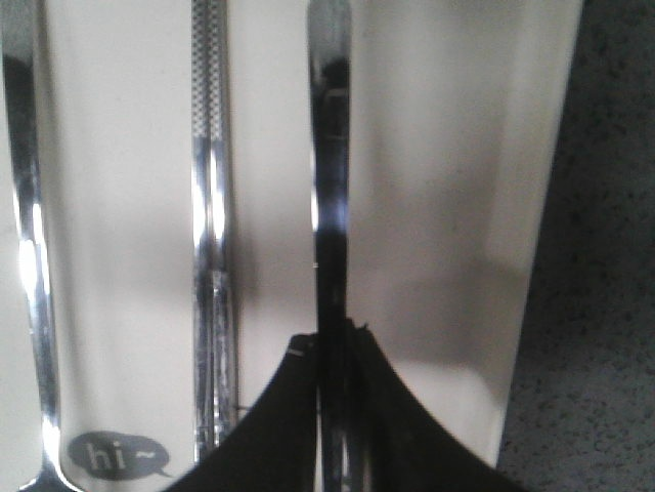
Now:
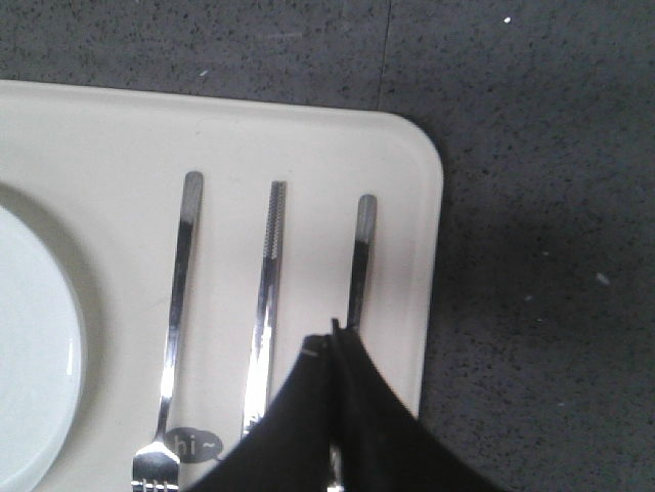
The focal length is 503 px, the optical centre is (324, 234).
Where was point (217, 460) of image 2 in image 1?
[164, 475]
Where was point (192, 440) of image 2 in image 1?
[118, 448]
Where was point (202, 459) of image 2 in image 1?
[137, 475]
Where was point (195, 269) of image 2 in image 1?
[61, 162]
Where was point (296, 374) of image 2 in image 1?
on the gripper
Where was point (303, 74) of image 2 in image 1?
out of view
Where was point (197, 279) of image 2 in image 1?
[67, 183]
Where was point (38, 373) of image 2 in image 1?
out of view
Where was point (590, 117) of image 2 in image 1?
out of view
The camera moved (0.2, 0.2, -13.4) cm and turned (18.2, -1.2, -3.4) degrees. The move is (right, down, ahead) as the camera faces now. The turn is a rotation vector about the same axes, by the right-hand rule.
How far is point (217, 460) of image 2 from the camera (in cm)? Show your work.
Same point in image 1: (164, 475)
Lens distortion: small
Corrected for the turn = (164, 475) rotated by (-18.2, 1.2, 3.4) degrees = (116, 699)
Parallax in y = 699 - 460 = 239 px
Pixels from centre = 699 - 234 = 465 px
Depth = (focal length × move down - pixels from centre × move ahead) / parallax = (503 × 0.2 - 465 × (-13.4)) / 239 = (100.6 - (-6231)) / 239 = 6331.6 / 239 = 26.5 cm
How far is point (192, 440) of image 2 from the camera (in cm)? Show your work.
Same point in image 1: (118, 448)
Lens distortion: small
Corrected for the turn = (118, 448) rotated by (-18.2, 1.2, 3.4) degrees = (67, 655)
Parallax in y = 655 - 440 = 215 px
Pixels from centre = 655 - 234 = 421 px
Depth = (focal length × move down - pixels from centre × move ahead) / parallax = (503 × 0.2 - 421 × (-13.4)) / 215 = (100.6 - (-5641.4)) / 215 = 5742 / 215 = 26.7 cm
